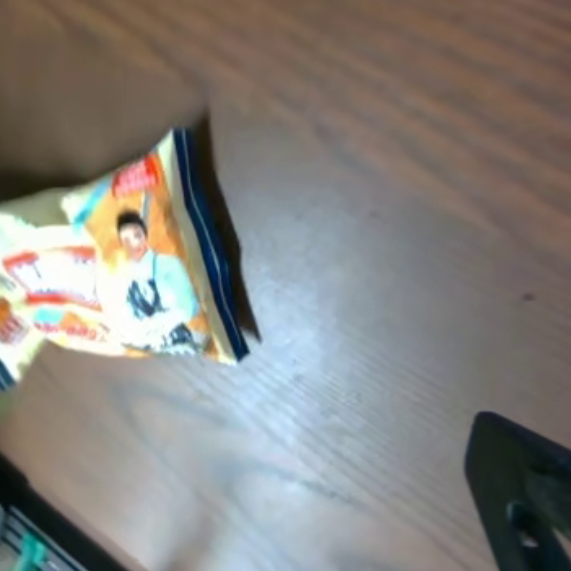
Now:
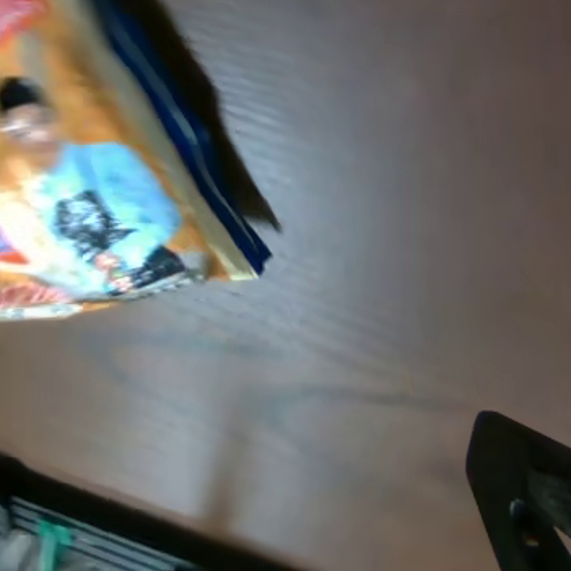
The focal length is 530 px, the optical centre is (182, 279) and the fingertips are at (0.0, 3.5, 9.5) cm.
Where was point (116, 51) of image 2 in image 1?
[188, 212]
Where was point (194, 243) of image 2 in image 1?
[202, 327]
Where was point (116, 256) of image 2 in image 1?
[155, 322]
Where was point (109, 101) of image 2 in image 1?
[178, 236]
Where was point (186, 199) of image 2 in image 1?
[204, 300]
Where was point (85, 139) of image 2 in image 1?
[159, 251]
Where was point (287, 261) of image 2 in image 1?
[260, 362]
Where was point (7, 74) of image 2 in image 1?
[131, 208]
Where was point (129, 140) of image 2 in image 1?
[182, 258]
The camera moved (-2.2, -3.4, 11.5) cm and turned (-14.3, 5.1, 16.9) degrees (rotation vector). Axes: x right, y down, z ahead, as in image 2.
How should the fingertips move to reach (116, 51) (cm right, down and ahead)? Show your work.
Same point in image 1: (188, 212)
Lens distortion: small, but there's too little parallax to triangulate reliably
Depth: about 16.2 cm
Right of the camera = (x - centre x) * depth / focal length = (116 - 182) * 16.2 / 530 = -2.0 cm
Down from the camera = (y - centre y) * depth / focal length = (51 - 279) * 16.2 / 530 = -7.0 cm
Offset = (right, down, depth) - fingertips = (-2.0, -7.0, 16.2) - (0.0, 3.5, 9.5) = (-2.0, -10.5, 6.7) cm
Would the fingertips close on that exact spot? no
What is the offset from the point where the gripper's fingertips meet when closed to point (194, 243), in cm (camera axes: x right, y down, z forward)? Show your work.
Same point in image 1: (202, 327)
Lens distortion: small
Without the rotation = (202, 327) rotated by (14.3, -5.1, -16.9) degrees = (149, 195)
Shift in y = 195 - 243 = -48 px
Pixels from centre = 195 - 279 = -84 px
Depth = (focal length * move down - pixels from centre * move ahead) / shift = (530 * (-3.4) - (-84) * 11.5) / (-48) = (-1802 - (-966)) / (-48) = -836 / (-48) = 17.4 cm
Right of the camera = (x - centre x) * depth / focal length = (194 - 182) * 17.4 / 530 = 0.4 cm
Down from the camera = (y - centre y) * depth / focal length = (243 - 279) * 17.4 / 530 = -1.2 cm
Offset = (right, down, depth) - fingertips = (0.4, -1.2, 17.4) - (0.0, 3.5, 9.5) = (0.4, -4.7, 7.9) cm
Would the fingertips close on that exact spot? no
